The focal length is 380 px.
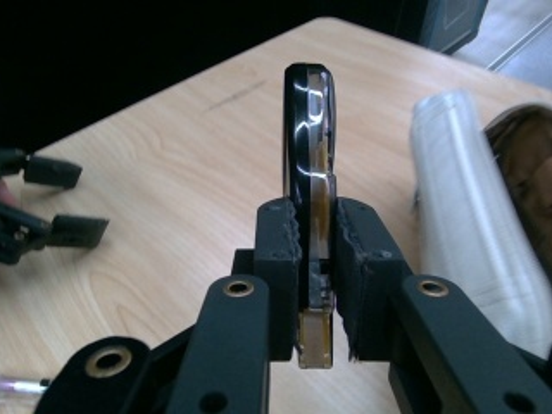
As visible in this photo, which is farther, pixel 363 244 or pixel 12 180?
pixel 12 180

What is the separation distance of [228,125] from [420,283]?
343mm

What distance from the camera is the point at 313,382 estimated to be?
0.712 ft

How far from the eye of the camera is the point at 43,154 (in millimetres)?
374

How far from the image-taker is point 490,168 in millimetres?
166

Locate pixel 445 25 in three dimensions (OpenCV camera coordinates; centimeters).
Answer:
(69.3, -74.2, 150.7)

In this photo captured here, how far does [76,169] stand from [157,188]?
7.1 cm

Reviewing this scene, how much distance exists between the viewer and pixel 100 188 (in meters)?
0.335

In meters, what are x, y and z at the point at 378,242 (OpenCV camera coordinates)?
(0.022, 0.008, 0.082)

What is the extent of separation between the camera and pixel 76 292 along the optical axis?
265 millimetres

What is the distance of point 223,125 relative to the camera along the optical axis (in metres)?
0.392

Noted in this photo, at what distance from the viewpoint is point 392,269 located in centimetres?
7.5

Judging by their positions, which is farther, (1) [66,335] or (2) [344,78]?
(2) [344,78]

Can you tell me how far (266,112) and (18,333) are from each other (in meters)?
0.289

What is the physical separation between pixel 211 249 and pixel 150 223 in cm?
5.9

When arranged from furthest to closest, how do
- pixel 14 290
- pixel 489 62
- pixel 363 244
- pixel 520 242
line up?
pixel 489 62, pixel 14 290, pixel 520 242, pixel 363 244

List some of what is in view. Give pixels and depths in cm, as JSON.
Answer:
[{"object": "pouch", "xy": [513, 225], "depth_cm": 14.3}]

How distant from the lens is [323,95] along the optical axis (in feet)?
0.319
